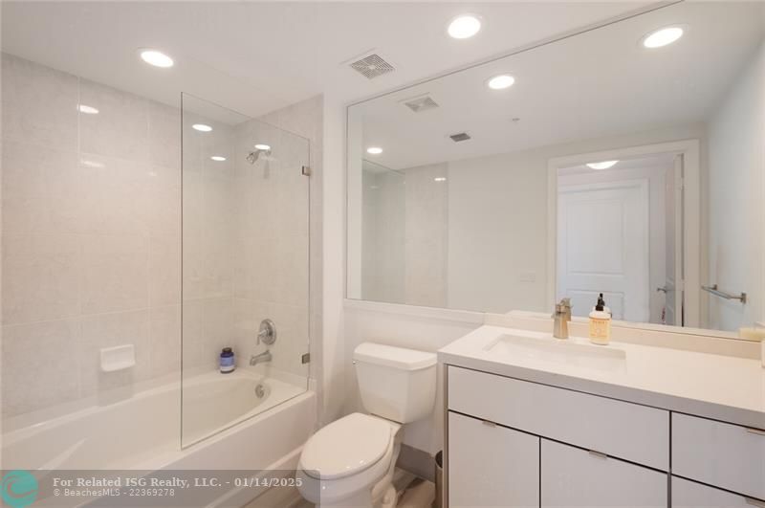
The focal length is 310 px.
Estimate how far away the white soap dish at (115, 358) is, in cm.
184.9
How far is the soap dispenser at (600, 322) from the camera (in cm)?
131.3
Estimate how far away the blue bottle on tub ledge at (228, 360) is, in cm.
209.0
